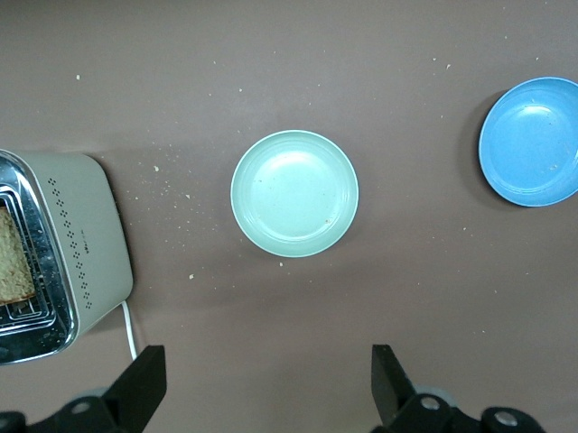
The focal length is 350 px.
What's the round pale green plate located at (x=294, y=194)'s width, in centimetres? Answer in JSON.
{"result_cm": 19.9}
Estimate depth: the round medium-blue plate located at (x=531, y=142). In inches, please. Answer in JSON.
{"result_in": 21.6}
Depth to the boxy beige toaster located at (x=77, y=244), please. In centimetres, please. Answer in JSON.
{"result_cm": 42.7}
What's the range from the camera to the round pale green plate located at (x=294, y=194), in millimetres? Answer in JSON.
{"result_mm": 559}
